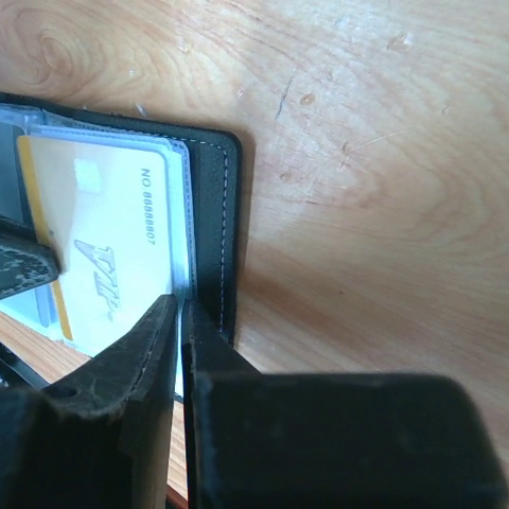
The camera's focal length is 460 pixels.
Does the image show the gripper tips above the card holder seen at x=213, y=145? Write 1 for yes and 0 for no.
0

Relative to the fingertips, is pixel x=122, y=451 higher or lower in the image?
lower

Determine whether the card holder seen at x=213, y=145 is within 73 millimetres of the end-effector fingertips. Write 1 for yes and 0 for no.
1

